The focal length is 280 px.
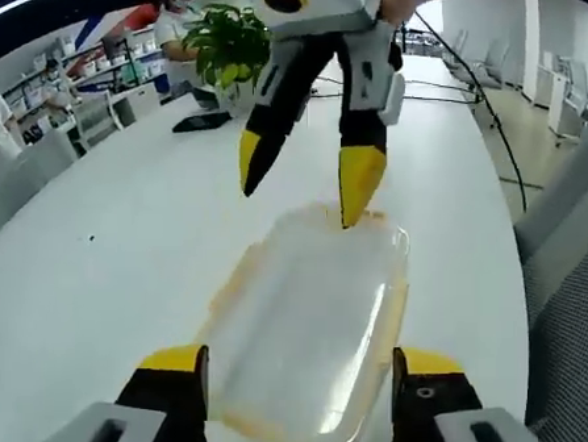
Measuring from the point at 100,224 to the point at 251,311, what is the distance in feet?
1.149

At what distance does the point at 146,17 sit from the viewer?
421.6 cm

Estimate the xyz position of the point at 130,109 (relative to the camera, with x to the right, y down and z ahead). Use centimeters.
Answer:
(-186.8, -125.9, 259.6)

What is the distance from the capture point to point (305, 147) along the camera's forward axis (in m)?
0.492

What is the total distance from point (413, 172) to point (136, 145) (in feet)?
2.393

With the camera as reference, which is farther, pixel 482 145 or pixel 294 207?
pixel 482 145

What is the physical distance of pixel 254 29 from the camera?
1.837 feet

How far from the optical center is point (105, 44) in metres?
2.821

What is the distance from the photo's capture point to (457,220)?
299 millimetres

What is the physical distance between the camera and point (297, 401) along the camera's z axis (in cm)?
17.5

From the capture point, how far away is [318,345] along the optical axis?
21.1cm

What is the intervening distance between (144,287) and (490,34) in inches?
207.89

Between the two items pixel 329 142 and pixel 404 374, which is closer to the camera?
pixel 404 374

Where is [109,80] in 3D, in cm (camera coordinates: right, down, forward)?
(-323.1, -242.5, 360.7)

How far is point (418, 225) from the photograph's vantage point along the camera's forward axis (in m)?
0.302

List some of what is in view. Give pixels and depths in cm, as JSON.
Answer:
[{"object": "food container", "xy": [309, 336], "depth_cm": 21.9}, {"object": "plant", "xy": [225, 42], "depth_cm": 59.4}, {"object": "table", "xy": [122, 250], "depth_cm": 34.0}]

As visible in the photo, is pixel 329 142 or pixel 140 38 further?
pixel 140 38

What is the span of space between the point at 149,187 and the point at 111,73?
5014mm
